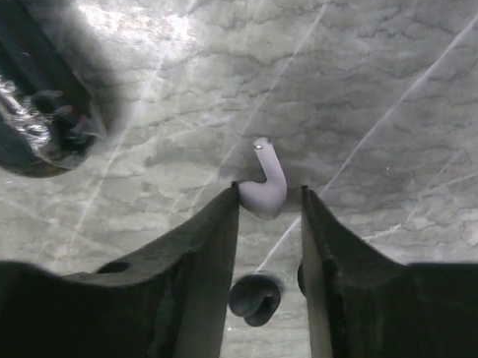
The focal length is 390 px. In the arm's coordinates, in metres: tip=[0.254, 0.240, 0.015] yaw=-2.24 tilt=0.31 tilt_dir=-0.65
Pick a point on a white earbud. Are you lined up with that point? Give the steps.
White earbud: pixel (262, 199)
Going straight down, the gripper lands at: (268, 197)
Gap right in the picture: about -0.002 m
Gap up in the picture: about 0.000 m
Picture right, in the arm's axes = (cos(yaw), sin(yaw)) = (cos(-2.24), sin(-2.24)) = (-0.620, -0.784)
Picture up, in the arm's axes = (-sin(yaw), cos(yaw)) = (0.784, -0.620)
Move = gap right * picture right + gap up * picture up = -0.002 * (-0.620, -0.784) + 0.000 * (0.784, -0.620) = (0.001, 0.002) m
Target = tip + move = (0.254, 0.240) + (0.001, 0.002) = (0.255, 0.242) m
Length of the move = sqrt(0.001^2 + 0.002^2) = 0.002 m
Lined up (within 0.02 m)? 0.002 < 0.02, so yes
